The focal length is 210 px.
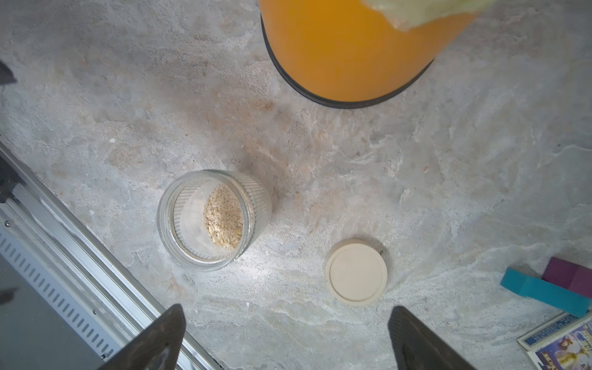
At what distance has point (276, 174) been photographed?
299 mm

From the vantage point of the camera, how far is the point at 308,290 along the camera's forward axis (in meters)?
0.31

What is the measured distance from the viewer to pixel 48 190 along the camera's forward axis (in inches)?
13.17

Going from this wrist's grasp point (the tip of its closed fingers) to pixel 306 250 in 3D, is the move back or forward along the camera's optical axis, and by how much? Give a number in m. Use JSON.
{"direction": "forward", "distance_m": 0.207}

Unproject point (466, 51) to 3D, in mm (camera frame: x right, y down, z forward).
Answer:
(230, -172, 268)

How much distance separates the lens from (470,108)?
10.66 inches

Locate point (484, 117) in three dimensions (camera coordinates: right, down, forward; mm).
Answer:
(256, -93, 270)

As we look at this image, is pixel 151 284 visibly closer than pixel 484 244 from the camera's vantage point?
No

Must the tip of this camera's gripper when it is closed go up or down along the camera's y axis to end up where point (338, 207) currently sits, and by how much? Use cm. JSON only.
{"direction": "up", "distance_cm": 3.3}

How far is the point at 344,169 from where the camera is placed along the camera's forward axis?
0.29 meters

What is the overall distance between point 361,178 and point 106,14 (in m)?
0.43

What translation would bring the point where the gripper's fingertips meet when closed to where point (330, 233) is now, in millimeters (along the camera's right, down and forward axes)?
(60, 1, 202)

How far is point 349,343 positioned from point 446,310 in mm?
144

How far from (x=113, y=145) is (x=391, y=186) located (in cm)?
41.6

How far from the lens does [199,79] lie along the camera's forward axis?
0.987 ft

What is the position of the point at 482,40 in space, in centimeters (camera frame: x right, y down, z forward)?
(24.8, -18.4, 26.6)

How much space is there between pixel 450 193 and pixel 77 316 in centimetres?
59.7

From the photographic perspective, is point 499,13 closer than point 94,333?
Yes

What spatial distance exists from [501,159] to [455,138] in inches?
2.46

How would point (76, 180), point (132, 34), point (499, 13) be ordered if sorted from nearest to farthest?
point (499, 13)
point (132, 34)
point (76, 180)

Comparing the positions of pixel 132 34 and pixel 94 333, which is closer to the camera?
pixel 132 34

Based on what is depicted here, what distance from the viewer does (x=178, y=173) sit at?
312mm

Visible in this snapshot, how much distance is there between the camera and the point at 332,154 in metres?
0.29

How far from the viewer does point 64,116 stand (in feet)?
1.06

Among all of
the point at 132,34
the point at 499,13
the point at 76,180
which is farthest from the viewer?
the point at 76,180

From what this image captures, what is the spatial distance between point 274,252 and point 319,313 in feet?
0.35

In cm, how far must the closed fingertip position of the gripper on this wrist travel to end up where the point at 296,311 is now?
24.2
